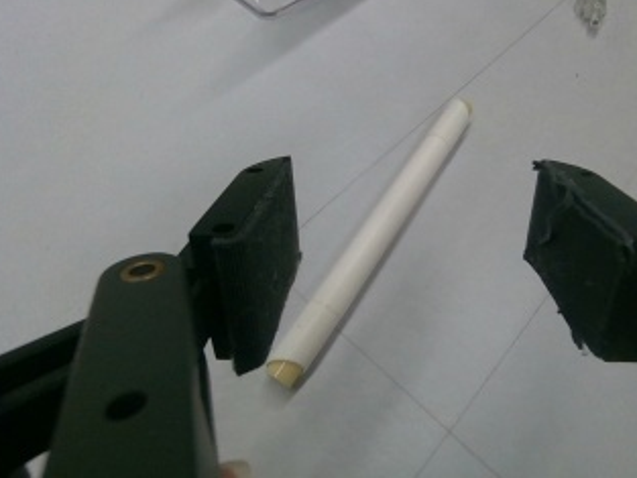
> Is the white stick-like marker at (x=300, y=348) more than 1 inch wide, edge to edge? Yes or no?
No
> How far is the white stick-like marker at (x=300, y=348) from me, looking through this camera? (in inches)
It's about 5.8 inches away.
